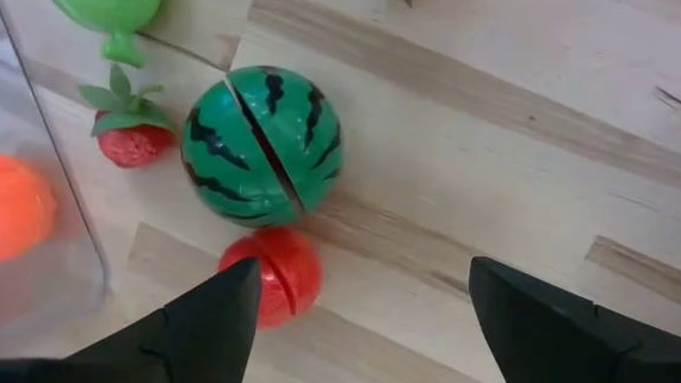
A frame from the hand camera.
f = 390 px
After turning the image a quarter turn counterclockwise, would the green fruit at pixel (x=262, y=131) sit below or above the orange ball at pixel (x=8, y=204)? Above.
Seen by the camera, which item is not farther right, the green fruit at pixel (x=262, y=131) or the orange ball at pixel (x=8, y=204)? The orange ball.
